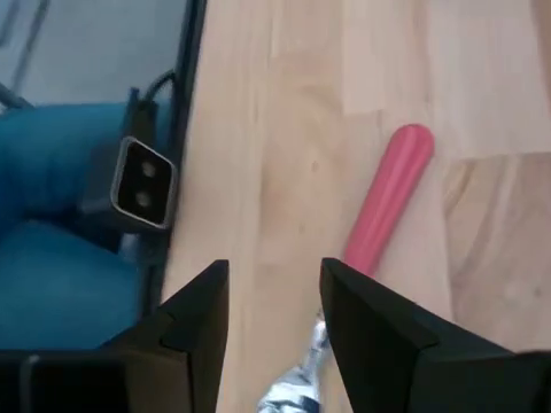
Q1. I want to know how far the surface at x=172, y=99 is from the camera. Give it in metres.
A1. Approximately 0.259 metres.

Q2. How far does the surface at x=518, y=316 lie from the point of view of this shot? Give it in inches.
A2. It's 6.0 inches away.

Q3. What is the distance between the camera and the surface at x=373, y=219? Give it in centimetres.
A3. The camera is 17.7 centimetres from the surface at x=373, y=219.

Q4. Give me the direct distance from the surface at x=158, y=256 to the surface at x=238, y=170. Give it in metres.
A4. 0.070 metres

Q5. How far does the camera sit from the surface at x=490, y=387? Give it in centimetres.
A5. 4.6 centimetres, roughly.

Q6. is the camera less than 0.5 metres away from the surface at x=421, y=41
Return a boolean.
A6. True

